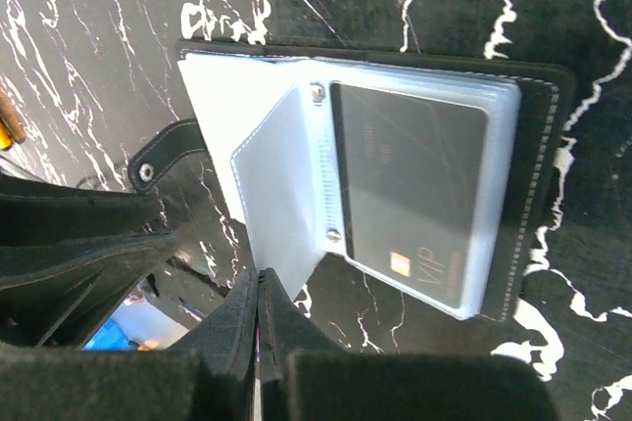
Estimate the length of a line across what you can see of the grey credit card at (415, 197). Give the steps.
Real size ≈ 5.0 cm
Edge pixels: (342, 188), (474, 206)
Size in the image = sqrt((474 - 342)^2 + (206 - 188)^2) = 133 px
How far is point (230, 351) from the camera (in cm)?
7.5
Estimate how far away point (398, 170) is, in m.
0.148
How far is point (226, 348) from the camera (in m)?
0.078
